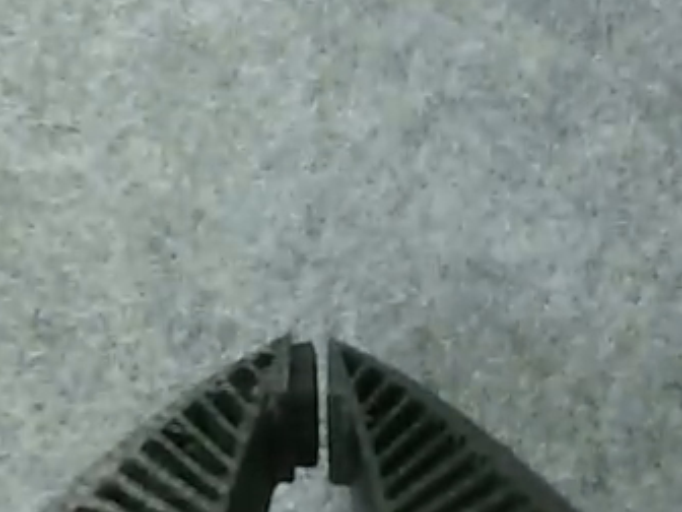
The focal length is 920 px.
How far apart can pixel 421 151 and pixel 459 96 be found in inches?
0.42

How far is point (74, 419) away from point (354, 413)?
0.052 metres

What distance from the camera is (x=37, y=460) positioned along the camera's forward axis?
14.2 centimetres

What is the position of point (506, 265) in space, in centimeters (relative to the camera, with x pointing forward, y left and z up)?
(14.2, -2.6, -0.1)

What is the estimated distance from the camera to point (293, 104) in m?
0.147

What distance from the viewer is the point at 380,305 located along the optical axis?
142 mm

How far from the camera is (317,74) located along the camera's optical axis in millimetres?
147

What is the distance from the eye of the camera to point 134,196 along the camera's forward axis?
0.146 metres

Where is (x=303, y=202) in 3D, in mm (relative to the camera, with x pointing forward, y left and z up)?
(145, 6, 8)

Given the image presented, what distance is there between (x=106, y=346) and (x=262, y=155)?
1.50 inches

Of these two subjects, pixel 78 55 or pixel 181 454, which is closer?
pixel 181 454

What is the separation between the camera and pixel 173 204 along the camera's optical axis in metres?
0.146

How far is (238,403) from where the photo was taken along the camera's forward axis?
0.115 metres

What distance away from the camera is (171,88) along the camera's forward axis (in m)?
0.148

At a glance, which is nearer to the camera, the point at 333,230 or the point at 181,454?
the point at 181,454

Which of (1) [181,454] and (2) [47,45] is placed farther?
(2) [47,45]

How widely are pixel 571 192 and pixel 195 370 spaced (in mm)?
65

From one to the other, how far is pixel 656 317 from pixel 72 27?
0.103 m

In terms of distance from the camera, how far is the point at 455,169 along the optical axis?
14.4 centimetres

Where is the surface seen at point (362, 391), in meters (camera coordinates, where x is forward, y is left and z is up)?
(0.121, -0.003, -0.018)

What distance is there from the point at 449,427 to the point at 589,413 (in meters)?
0.039
